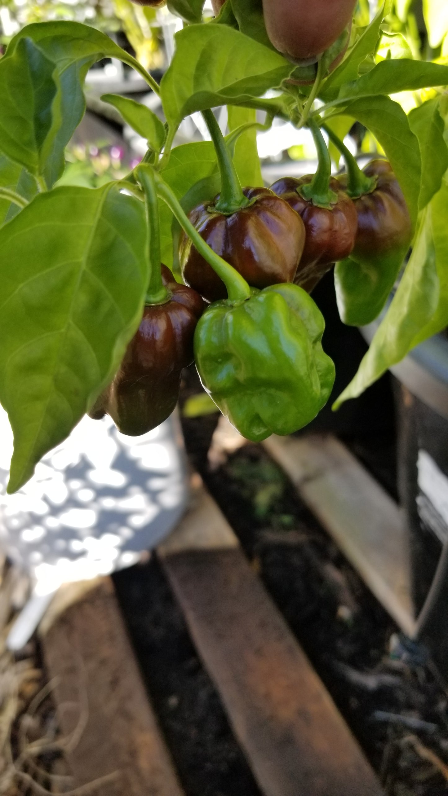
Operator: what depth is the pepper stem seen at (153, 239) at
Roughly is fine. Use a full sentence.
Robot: The z-distance from the camera to the pepper stem seen at (153, 239) is 235 millimeters.
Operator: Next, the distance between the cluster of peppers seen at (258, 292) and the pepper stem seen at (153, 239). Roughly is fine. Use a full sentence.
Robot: The actual distance between the cluster of peppers seen at (258, 292) and the pepper stem seen at (153, 239) is close to 34 millimeters.
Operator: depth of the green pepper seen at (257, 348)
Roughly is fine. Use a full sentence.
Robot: The green pepper seen at (257, 348) is at a depth of 245 millimeters.
